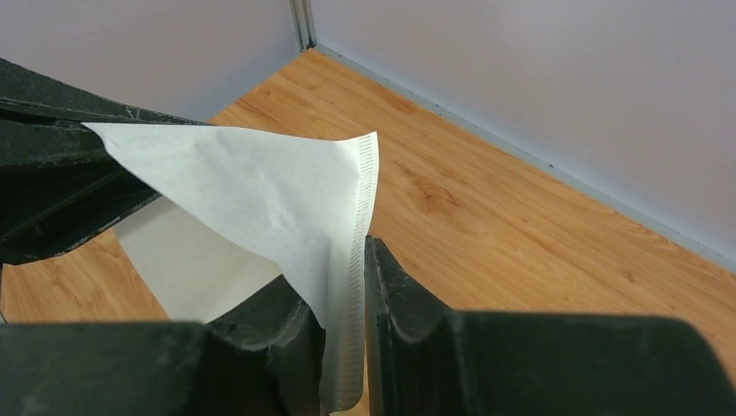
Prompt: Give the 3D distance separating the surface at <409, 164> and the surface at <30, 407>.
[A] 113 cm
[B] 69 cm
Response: [B] 69 cm

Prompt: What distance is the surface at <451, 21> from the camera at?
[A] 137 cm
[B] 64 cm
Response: [B] 64 cm

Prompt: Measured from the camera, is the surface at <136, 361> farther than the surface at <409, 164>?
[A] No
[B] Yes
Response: [A] No

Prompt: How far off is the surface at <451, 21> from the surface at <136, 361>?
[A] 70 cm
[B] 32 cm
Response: [A] 70 cm

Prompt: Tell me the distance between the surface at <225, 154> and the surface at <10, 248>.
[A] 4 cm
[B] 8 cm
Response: [B] 8 cm

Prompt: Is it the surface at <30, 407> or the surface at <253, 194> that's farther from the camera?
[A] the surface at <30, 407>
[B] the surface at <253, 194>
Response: [B] the surface at <253, 194>

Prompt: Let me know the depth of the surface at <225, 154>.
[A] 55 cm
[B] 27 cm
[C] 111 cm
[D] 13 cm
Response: [D] 13 cm

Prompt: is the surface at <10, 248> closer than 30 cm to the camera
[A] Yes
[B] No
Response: [A] Yes

